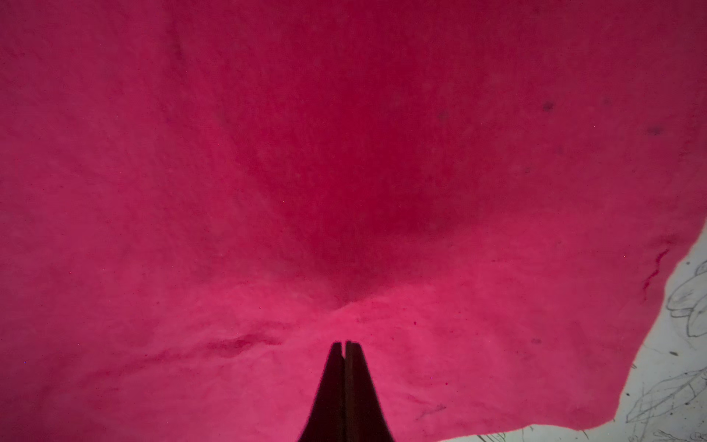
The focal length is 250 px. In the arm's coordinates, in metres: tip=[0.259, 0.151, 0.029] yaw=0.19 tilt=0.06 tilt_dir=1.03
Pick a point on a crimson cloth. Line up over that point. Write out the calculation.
Crimson cloth: pixel (421, 180)
Going straight down, the gripper lands at: (347, 315)
Gap right in the picture ~ 0.026 m
Gap up in the picture ~ 0.059 m
Picture right, in the arm's axes = (cos(yaw), sin(yaw)) = (cos(0.19), sin(0.19)) = (0.982, 0.189)
Picture up, in the arm's axes = (-sin(yaw), cos(yaw)) = (-0.189, 0.982)
Move = gap right * picture right + gap up * picture up = 0.026 * (0.982, 0.189) + 0.059 * (-0.189, 0.982) = (0.014, 0.063) m
Target = tip + move = (0.259, 0.151) + (0.014, 0.063) = (0.273, 0.214) m
Length of the move = sqrt(0.014**2 + 0.063**2) = 0.065 m
Lined up to begin with (within 0.02 m)? 0.065 >= 0.02, so no
